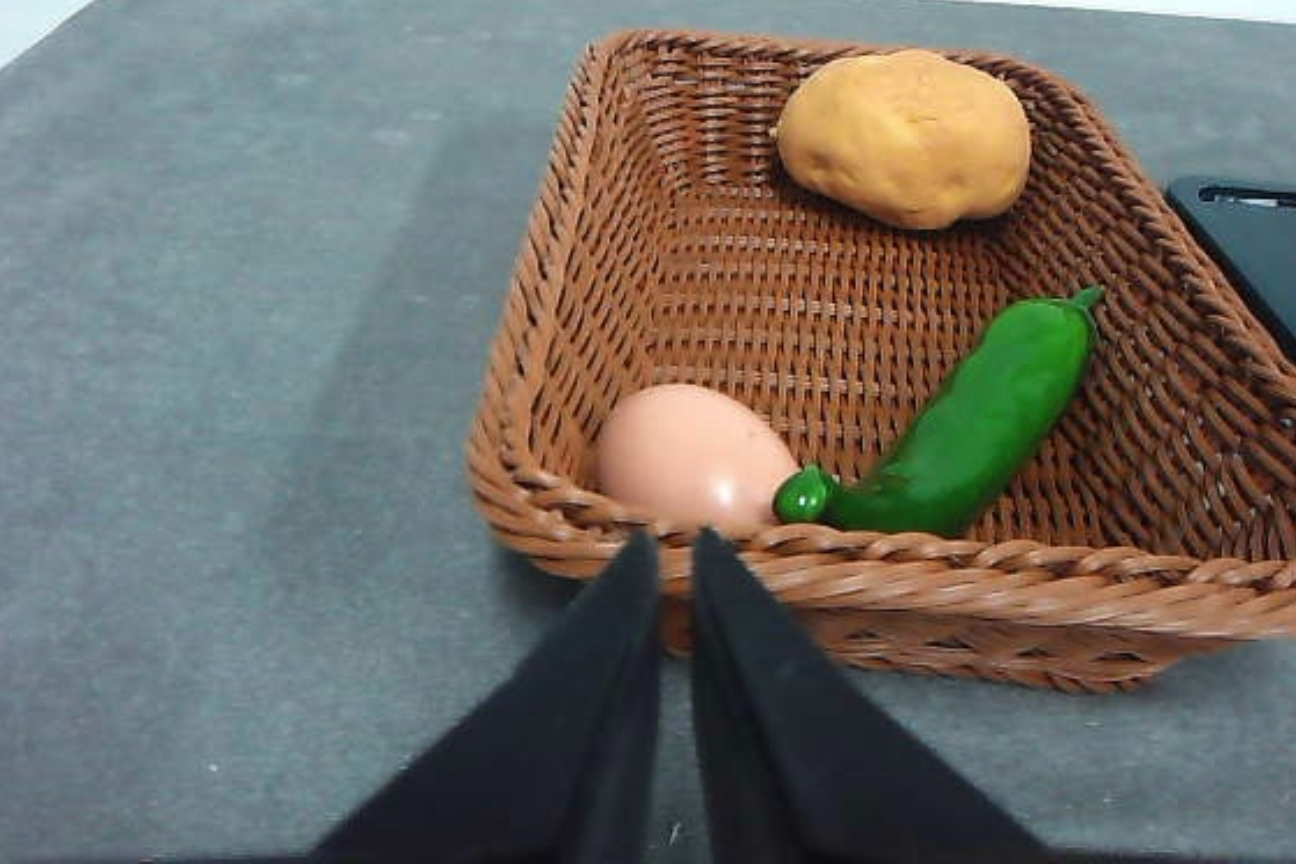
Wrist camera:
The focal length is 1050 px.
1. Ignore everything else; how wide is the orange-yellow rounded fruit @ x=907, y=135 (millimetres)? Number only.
90
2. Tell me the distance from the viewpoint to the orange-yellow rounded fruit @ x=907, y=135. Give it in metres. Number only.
0.371
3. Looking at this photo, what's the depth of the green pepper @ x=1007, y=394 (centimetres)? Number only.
28.2
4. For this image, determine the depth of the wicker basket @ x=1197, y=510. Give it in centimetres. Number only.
26.0
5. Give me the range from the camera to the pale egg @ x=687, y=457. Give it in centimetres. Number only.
24.0
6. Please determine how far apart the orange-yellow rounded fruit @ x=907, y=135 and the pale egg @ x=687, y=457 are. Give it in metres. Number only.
0.180
